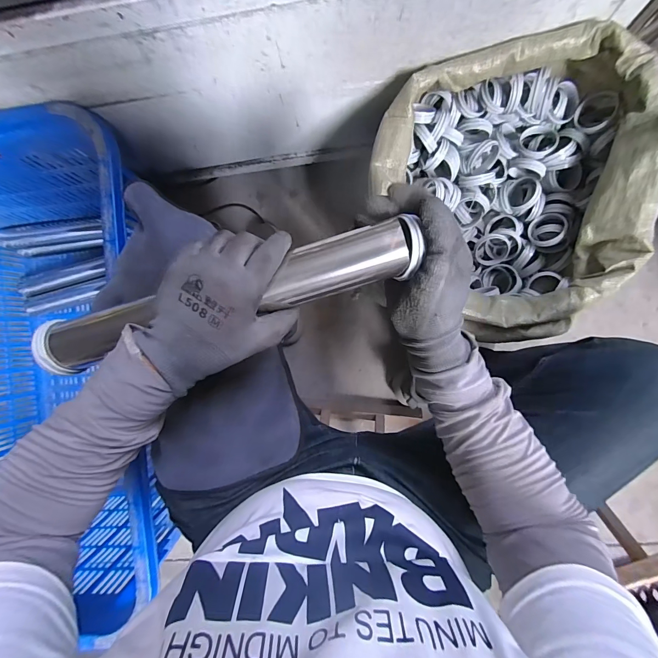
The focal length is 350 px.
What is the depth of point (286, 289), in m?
0.321
